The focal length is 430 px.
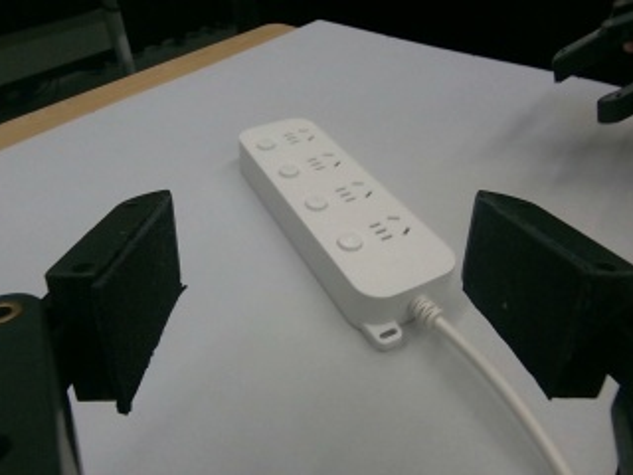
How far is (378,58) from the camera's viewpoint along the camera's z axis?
568 millimetres

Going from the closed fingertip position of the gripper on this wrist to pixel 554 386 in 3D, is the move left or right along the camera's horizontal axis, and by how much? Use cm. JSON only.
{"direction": "right", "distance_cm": 4.1}

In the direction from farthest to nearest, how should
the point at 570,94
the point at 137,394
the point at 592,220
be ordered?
the point at 570,94, the point at 592,220, the point at 137,394

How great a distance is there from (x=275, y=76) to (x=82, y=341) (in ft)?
1.635

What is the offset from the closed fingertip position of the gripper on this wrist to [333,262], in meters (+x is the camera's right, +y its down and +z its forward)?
(0.006, 0.012, 0.139)

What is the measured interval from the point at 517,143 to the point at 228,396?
0.347 meters

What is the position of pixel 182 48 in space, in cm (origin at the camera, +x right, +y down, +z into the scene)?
(-68.1, -96.2, 214.2)

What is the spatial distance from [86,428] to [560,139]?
44.5cm

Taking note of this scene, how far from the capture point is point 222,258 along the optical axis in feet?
0.956

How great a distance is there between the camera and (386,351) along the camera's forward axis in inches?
9.49

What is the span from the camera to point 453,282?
281mm

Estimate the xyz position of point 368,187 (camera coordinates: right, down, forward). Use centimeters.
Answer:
(3.6, -3.5, 30.3)

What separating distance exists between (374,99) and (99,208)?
30.5cm

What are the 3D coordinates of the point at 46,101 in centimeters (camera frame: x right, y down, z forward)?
(-110.3, -55.4, 168.3)

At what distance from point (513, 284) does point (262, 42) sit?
66.1 centimetres

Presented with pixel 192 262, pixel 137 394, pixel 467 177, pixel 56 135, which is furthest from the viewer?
pixel 56 135

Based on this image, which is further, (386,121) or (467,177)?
(386,121)

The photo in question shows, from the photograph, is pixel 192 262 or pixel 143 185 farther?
pixel 143 185

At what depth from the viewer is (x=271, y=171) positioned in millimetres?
315

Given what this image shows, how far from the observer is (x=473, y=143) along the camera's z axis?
409 mm

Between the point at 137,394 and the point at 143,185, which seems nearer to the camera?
the point at 137,394

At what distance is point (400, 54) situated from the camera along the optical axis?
1.903 feet

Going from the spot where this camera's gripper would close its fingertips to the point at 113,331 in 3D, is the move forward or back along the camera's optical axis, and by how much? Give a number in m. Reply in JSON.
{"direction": "back", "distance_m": 0.038}

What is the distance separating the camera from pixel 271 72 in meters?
0.532

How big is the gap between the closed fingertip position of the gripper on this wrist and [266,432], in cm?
13.4

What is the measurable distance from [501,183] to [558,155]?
0.259 ft

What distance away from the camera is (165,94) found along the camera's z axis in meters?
0.480
